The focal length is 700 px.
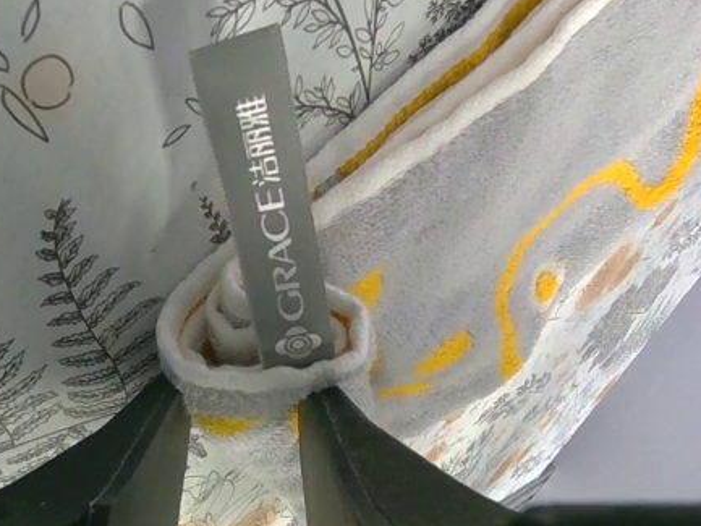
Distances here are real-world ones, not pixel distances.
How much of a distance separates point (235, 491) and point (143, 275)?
0.11 m

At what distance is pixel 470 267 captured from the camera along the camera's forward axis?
0.20 meters

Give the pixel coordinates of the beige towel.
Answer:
(599, 135)

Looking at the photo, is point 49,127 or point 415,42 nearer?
point 49,127

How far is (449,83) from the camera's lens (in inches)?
5.90

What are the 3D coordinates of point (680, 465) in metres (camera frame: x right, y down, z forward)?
(0.339, 0.211, 0.767)

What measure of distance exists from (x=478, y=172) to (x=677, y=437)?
2.297 ft

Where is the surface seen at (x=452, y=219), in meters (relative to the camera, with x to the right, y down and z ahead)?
(0.024, -0.011, 0.177)

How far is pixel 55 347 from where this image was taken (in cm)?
11.2

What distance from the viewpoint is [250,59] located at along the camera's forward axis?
0.10 meters

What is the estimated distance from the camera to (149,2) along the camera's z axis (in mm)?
90

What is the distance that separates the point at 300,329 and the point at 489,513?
5.6 centimetres

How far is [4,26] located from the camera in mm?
77

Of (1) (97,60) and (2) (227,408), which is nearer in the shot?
(1) (97,60)

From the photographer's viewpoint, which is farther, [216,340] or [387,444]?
[216,340]

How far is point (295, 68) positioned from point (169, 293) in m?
0.05

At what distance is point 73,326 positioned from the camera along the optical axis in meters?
0.11

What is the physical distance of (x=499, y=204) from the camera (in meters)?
0.19
